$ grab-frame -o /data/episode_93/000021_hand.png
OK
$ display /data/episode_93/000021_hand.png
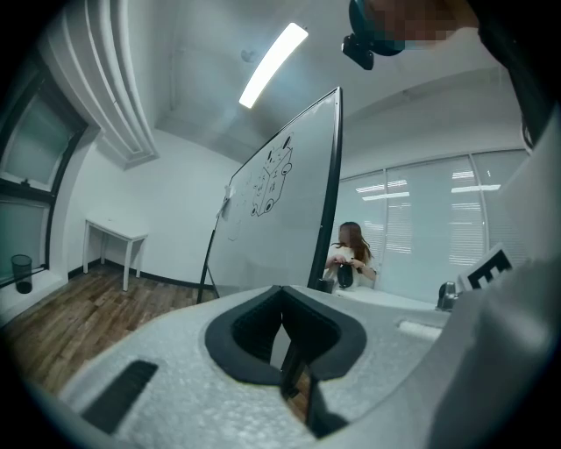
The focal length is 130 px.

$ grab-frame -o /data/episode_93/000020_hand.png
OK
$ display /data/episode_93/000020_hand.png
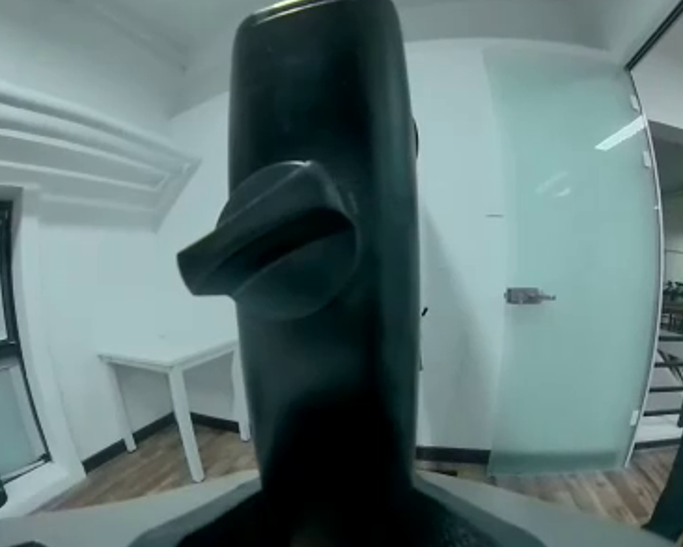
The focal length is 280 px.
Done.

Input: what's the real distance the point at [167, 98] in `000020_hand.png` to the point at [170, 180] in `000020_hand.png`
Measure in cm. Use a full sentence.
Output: The point at [167, 98] in `000020_hand.png` and the point at [170, 180] in `000020_hand.png` sit about 78 cm from each other.
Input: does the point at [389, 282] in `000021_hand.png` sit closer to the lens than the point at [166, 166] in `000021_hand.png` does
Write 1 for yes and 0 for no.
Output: 1
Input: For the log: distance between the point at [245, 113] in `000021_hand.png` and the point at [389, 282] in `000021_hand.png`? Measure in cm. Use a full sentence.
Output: The estimated distance from the point at [389, 282] in `000021_hand.png` to the point at [245, 113] in `000021_hand.png` is 369 cm.
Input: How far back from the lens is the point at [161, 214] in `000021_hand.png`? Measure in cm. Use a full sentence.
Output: Looking through the camera, the point at [161, 214] in `000021_hand.png` is about 176 cm away.
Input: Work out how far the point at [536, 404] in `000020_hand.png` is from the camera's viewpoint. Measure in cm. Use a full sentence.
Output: Seen from the camera, the point at [536, 404] in `000020_hand.png` lies at a depth of 127 cm.
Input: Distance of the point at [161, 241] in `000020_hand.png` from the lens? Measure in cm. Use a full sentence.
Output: The z-distance from the camera to the point at [161, 241] in `000020_hand.png` is 205 cm.
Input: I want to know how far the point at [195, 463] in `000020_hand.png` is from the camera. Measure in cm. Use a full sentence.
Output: The photo places the point at [195, 463] in `000020_hand.png` at a depth of 125 cm.
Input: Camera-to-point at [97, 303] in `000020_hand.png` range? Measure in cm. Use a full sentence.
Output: From the lens, the point at [97, 303] in `000020_hand.png` is about 154 cm away.
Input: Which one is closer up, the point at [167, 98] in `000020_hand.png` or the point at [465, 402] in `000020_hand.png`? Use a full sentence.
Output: Between the point at [465, 402] in `000020_hand.png` and the point at [167, 98] in `000020_hand.png`, the nearer to the camera turns out to be the point at [465, 402] in `000020_hand.png`.
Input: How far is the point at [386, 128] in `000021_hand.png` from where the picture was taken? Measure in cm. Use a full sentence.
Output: The z-distance from the camera to the point at [386, 128] in `000021_hand.png` is 155 cm.
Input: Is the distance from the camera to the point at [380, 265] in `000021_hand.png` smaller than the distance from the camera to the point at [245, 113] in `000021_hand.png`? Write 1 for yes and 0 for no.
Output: 1
